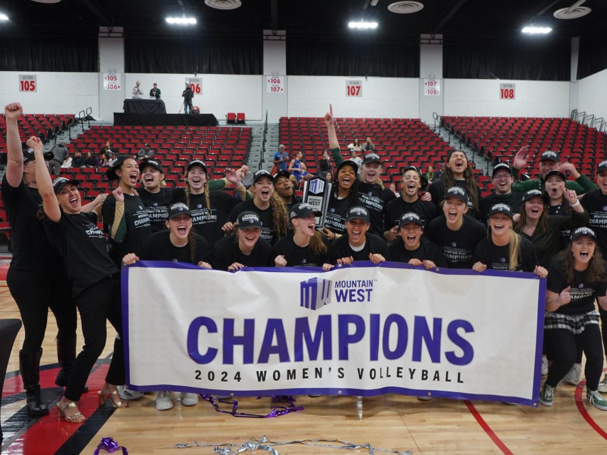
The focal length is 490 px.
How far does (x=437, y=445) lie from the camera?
339cm

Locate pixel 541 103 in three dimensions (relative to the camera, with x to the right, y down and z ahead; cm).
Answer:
(1220, -636, 2454)

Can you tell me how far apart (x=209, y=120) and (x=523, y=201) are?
18631mm

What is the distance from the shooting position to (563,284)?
3.97 meters

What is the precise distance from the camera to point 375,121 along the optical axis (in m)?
22.9

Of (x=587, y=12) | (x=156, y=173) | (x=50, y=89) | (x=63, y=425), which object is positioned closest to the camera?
(x=63, y=425)

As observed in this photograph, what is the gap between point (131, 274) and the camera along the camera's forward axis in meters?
3.98

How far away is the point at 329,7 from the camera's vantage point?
2157 centimetres

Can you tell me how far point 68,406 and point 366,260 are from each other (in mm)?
2610

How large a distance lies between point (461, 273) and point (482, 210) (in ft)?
4.42

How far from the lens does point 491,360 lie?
3923 mm

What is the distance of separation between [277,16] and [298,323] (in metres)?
20.3

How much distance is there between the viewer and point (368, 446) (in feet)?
10.9

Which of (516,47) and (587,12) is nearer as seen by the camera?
(587,12)

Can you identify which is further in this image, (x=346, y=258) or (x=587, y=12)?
(x=587, y=12)

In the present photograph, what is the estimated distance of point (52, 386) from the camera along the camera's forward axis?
464 cm

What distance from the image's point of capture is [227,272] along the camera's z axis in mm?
3992

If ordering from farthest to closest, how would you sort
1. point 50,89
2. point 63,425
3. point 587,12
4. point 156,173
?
point 50,89 → point 587,12 → point 156,173 → point 63,425

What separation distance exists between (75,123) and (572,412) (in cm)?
2351

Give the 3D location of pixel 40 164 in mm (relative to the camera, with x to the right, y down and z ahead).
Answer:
(-1873, -452, 3531)

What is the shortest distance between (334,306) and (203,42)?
2246cm

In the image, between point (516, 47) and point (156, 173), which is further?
point (516, 47)

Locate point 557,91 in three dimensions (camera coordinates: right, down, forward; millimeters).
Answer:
(12980, -6941, 24497)
